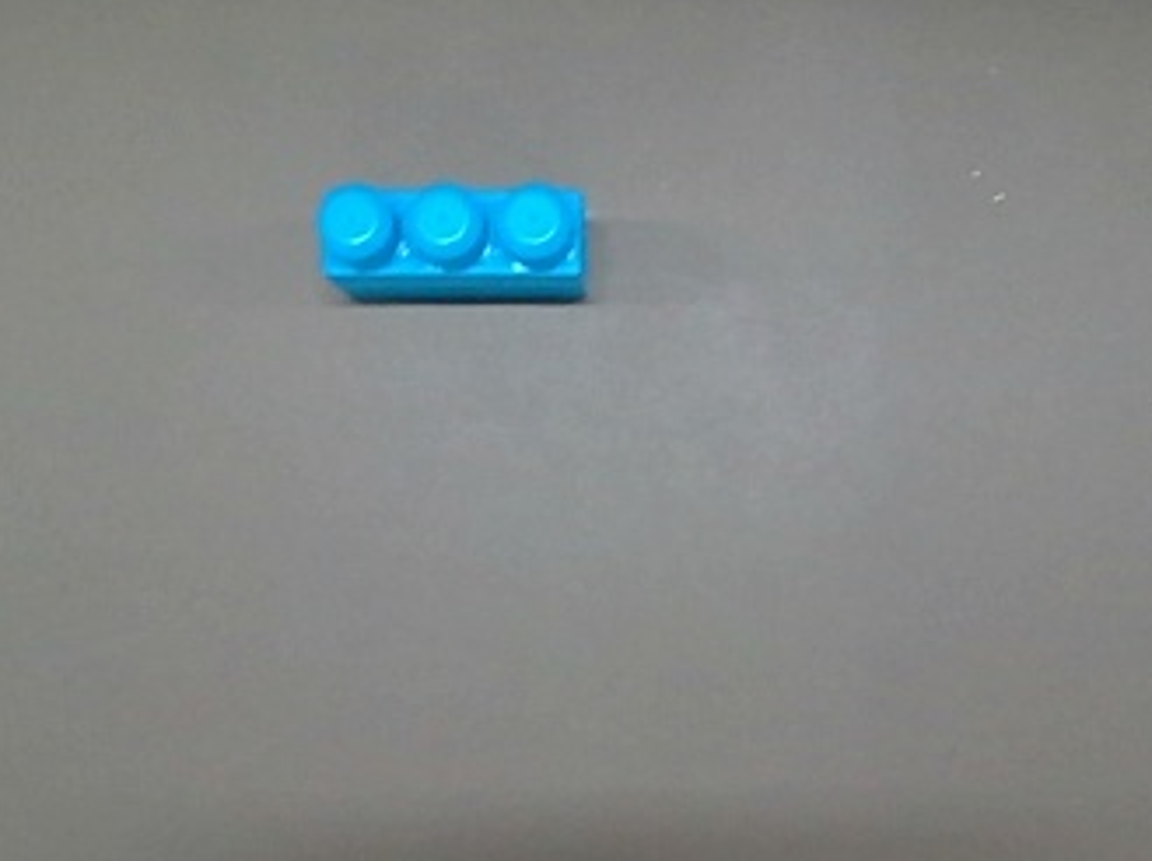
the blue brick z distance from camera: 19.0 inches.
the blue brick measured length: 3.7 inches.
